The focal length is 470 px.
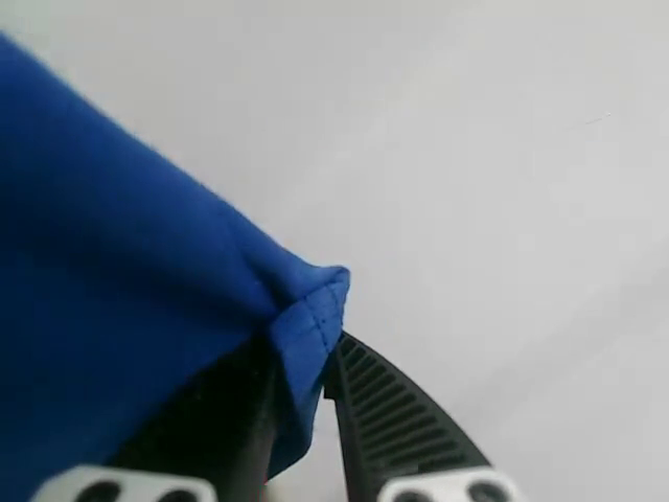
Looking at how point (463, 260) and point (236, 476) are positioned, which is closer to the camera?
point (236, 476)

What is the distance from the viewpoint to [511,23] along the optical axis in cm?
46.7

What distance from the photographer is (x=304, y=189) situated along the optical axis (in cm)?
52.9

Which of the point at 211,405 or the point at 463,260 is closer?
the point at 211,405

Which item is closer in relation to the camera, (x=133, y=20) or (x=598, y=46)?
(x=598, y=46)

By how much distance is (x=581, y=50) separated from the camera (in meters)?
0.454

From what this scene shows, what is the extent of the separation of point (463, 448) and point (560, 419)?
1.585ft

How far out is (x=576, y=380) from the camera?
491 millimetres

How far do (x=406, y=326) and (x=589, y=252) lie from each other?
200 mm

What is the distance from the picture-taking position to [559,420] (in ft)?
1.637

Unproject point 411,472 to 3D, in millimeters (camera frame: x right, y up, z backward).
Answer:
(11, -37, -80)

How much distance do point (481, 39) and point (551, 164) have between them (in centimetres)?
14.4

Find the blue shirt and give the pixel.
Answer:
(127,294)

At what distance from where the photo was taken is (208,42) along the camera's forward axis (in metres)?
0.514

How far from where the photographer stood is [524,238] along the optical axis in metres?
0.484

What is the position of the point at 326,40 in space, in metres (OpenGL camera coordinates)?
(-0.019, 0.222, -0.497)

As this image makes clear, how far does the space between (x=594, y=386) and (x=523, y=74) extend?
0.325 m

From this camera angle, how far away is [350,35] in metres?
0.493
